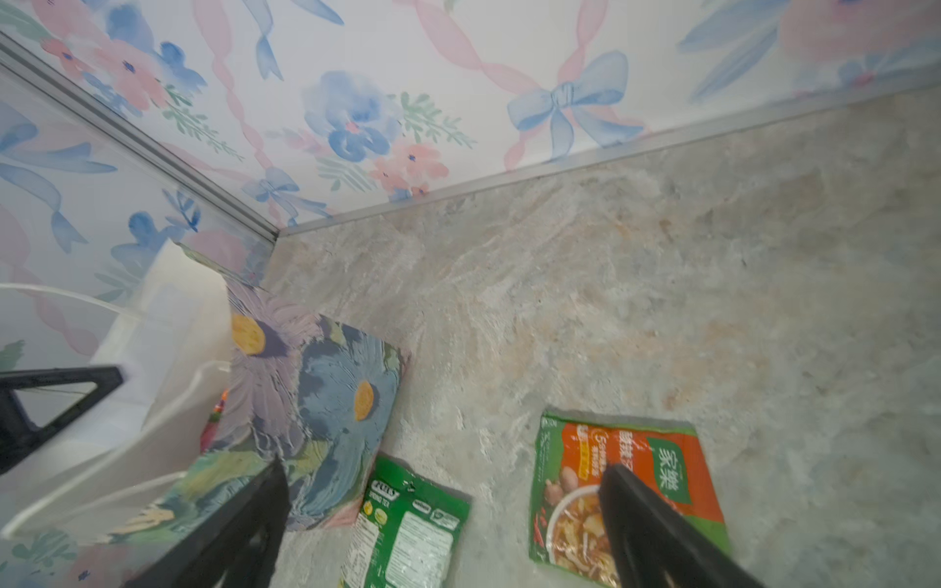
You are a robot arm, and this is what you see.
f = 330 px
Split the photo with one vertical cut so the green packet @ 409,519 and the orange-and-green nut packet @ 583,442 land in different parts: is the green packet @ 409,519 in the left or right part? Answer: left
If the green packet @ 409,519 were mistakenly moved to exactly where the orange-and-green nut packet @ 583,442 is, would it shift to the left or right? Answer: right
